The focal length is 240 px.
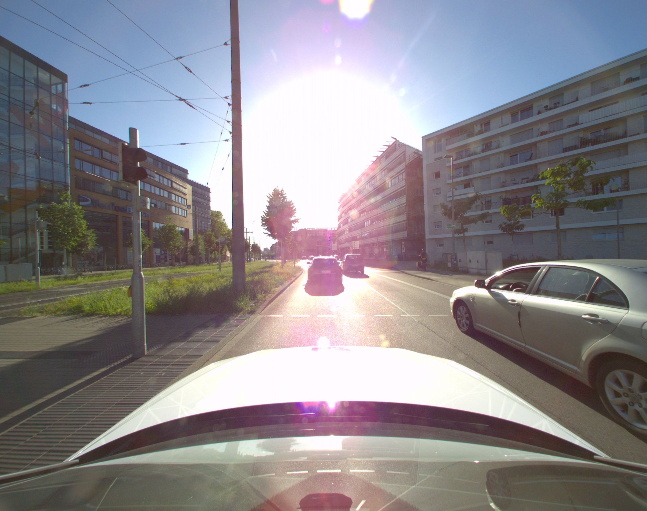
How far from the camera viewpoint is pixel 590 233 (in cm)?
2813

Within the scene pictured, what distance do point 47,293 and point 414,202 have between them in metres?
47.8

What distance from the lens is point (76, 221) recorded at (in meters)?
19.0

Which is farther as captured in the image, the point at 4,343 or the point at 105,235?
the point at 105,235

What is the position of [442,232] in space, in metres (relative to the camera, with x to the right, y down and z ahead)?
(18.89, -3.50, 39.80)

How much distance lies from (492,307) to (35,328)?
30.3 ft

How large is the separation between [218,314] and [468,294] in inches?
236

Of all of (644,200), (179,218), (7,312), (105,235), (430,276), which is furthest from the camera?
(179,218)

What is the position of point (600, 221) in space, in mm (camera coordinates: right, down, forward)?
(30555, -3573, 27147)

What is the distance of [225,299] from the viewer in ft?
23.7

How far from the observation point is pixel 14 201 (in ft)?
104

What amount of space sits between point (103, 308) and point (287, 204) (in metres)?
12.6

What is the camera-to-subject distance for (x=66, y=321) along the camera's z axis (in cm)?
608

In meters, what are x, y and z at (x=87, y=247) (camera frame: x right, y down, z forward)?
(-30.60, -0.85, 30.82)

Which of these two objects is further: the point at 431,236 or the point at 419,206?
the point at 419,206

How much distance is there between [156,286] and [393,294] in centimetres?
1161

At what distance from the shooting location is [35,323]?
230 inches

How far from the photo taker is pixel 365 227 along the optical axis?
6680 centimetres

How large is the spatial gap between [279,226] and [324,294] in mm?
9714

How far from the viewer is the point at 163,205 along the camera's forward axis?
59015 millimetres

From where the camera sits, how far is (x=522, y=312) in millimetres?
3231

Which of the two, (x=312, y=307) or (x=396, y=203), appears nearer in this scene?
(x=312, y=307)

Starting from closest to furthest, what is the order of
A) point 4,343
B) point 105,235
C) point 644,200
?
point 4,343 → point 644,200 → point 105,235
